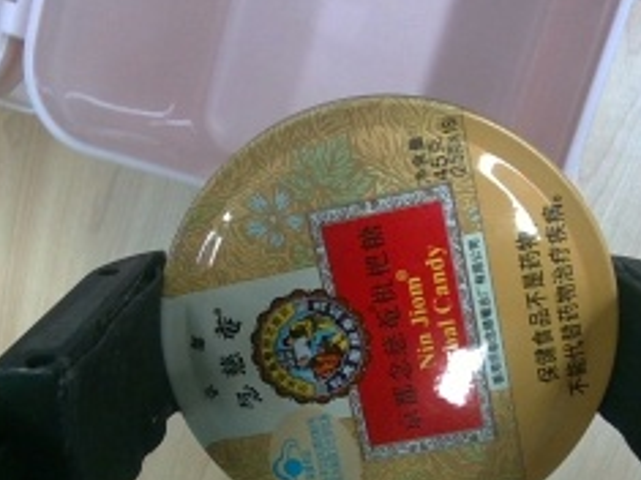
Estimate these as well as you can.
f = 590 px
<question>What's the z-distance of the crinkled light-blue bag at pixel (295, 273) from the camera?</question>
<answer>I can't spot any crinkled light-blue bag.</answer>
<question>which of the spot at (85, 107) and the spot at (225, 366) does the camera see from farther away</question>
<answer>the spot at (85, 107)</answer>
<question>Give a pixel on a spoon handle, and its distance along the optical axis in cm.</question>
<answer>I don't see the spoon handle anywhere in the frame.</answer>
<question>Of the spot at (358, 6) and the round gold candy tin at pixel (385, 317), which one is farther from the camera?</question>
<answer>the spot at (358, 6)</answer>
